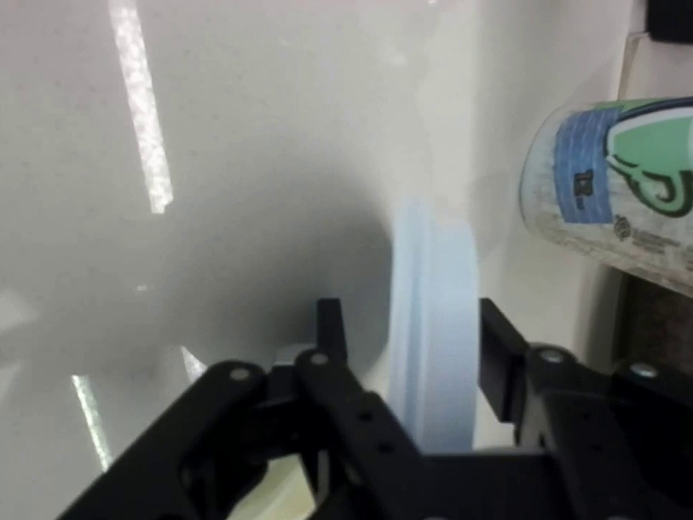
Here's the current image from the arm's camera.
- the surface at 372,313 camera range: 18.7 centimetres.
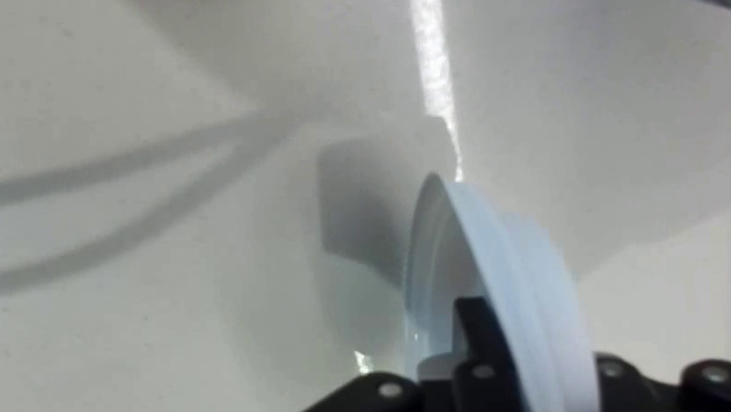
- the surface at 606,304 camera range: 21.2 centimetres.
